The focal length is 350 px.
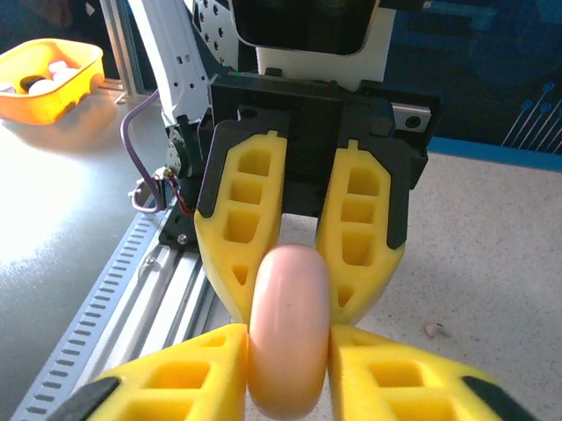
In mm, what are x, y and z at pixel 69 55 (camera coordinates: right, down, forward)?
(-463, -345, 740)

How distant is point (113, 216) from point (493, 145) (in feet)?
2.527

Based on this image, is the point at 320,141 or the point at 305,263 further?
the point at 320,141

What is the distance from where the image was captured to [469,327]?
42.0 centimetres

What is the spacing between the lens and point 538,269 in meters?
0.495

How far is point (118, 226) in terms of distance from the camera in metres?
0.487

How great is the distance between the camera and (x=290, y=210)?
0.175 metres

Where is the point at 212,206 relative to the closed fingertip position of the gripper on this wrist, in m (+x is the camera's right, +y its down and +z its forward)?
(-0.024, -0.037, 0.018)

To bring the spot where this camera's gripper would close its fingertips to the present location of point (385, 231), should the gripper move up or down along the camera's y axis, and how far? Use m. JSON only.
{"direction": "up", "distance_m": 0.029}

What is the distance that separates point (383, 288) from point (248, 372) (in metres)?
0.049

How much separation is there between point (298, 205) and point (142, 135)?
1.864 ft

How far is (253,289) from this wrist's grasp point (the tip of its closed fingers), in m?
0.018

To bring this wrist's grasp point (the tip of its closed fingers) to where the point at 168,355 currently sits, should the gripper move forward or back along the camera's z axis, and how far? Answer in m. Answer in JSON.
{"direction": "back", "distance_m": 0.021}

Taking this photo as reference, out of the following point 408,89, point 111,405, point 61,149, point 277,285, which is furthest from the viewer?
point 61,149

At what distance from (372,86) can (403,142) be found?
0.033 metres

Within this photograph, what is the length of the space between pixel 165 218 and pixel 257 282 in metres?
0.443

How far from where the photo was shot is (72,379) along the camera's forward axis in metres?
0.342

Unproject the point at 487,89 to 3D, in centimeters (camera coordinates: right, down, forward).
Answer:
(40.3, -24.6, 66.8)

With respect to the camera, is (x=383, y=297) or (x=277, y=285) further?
(x=383, y=297)

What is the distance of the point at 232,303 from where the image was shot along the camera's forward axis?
10.5 centimetres

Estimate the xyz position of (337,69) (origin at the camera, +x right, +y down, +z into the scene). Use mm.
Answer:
(22, -59, 139)

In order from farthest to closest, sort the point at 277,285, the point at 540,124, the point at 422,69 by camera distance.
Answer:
1. the point at 540,124
2. the point at 422,69
3. the point at 277,285

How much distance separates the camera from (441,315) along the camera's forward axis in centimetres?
42.9

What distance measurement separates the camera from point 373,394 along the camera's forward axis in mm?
58

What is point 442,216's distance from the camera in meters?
0.557

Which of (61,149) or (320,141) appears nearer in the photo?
(320,141)

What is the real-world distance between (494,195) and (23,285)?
2.393ft
